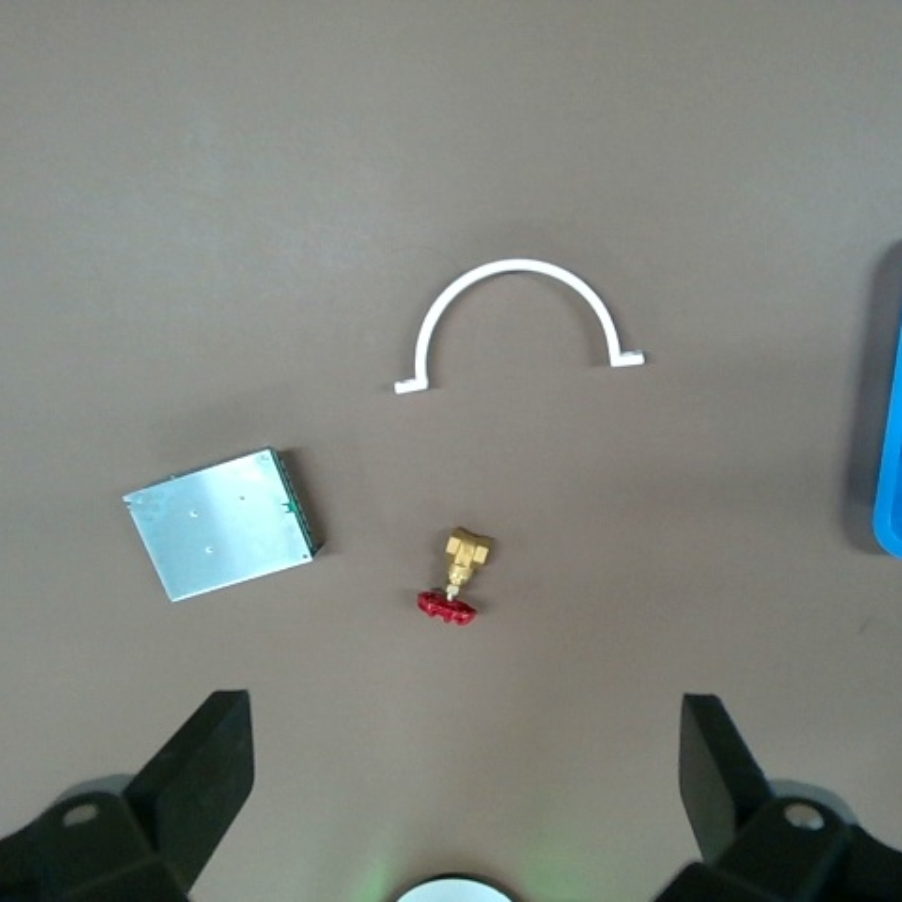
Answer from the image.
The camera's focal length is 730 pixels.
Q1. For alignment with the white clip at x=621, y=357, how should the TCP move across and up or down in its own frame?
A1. 0.096 metres right, then 0.105 metres up

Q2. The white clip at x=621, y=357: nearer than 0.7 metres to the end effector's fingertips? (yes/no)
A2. Yes

